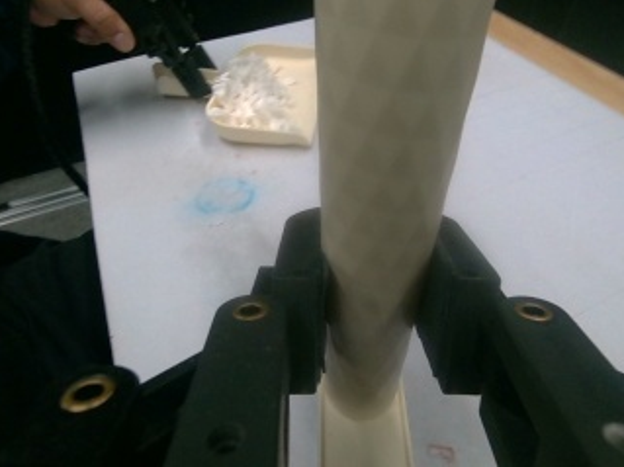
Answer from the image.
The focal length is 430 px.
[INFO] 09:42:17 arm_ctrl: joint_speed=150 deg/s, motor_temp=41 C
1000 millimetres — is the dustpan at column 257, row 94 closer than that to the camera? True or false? True.
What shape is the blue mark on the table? A rough oval ring
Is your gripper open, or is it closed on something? It is closed around a cream-coloured object held between its jaws.
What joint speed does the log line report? The log line reports a joint speed of 150 deg/s.
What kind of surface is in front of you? It is a white tabletop with some blue marks on it.
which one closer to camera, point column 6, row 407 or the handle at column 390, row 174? The handle at column 390, row 174.
